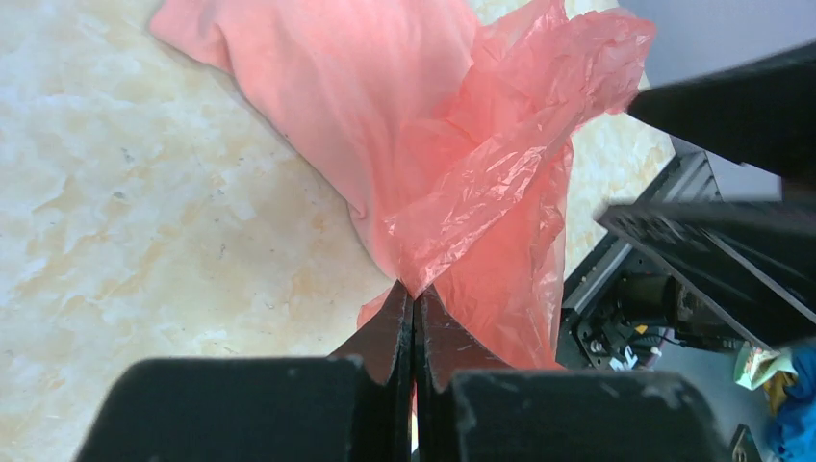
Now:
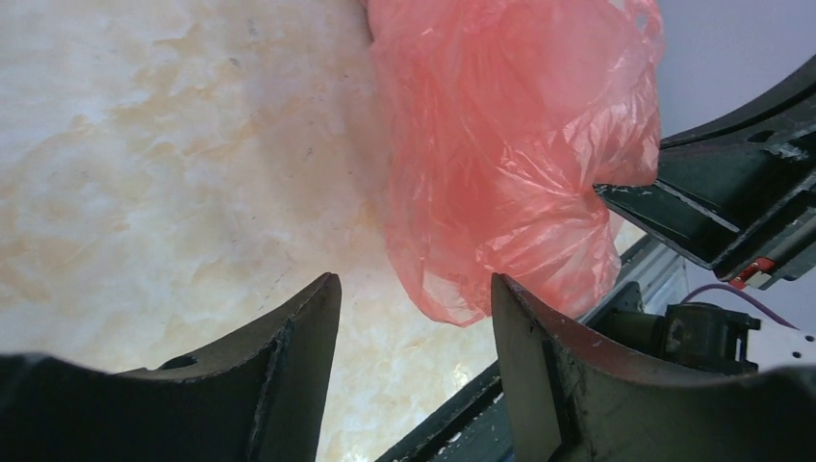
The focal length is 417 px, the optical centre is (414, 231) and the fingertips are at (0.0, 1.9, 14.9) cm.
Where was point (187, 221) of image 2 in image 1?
[120, 356]
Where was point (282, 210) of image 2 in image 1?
[210, 312]
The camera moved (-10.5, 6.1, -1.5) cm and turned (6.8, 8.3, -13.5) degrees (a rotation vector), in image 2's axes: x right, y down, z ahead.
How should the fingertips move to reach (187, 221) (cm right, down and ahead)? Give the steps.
Same point in image 1: (120, 356)
Lens distortion: small
Corrected for the turn = (120, 356) rotated by (-6.8, -8.3, 13.5) degrees = (-28, 339)
Shift in x = -28 - 187 = -215 px
Pixels from centre = -28 - 414 = -442 px
Depth = (focal length * move right - pixels from centre * move ahead) / shift = (417 * (-10.5) - (-442) * (-1.5)) / (-215) = (-4378.5 - 663) / (-215) = -5041.5 / (-215) = 23.4 cm
Right of the camera: about -12.9 cm
Down from the camera: about -0.5 cm
Offset = (right, down, depth) - fingertips = (-12.9, -0.5, 23.4) - (0.0, 1.9, 14.9) = (-12.9, -2.4, 8.5) cm
Would closing now pinch that exact spot? no
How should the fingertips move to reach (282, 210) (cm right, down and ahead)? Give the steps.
Same point in image 1: (210, 312)
Lens distortion: small
Corrected for the turn = (210, 312) rotated by (-6.8, -8.3, 13.5) degrees = (101, 310)
Shift in x = 101 - 282 = -181 px
Pixels from centre = 101 - 414 = -313 px
Depth = (focal length * move right - pixels from centre * move ahead) / shift = (417 * (-10.5) - (-313) * (-1.5)) / (-181) = (-4378.5 - 469.5) / (-181) = -4848 / (-181) = 26.8 cm
Right of the camera = (x - centre x) * depth / focal length = (282 - 414) * 26.8 / 417 = -8.5 cm
Down from the camera = (y - centre y) * depth / focal length = (210 - 231) * 26.8 / 417 = -1.3 cm
Offset = (right, down, depth) - fingertips = (-8.5, -1.3, 26.8) - (0.0, 1.9, 14.9) = (-8.5, -3.2, 11.9) cm
Would closing now pinch that exact spot? no
